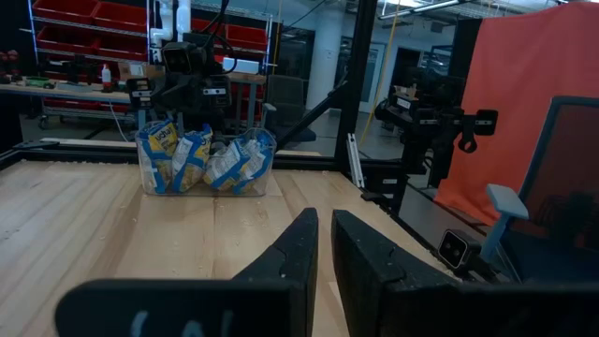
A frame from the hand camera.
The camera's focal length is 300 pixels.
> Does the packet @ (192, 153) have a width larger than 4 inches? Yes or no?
no
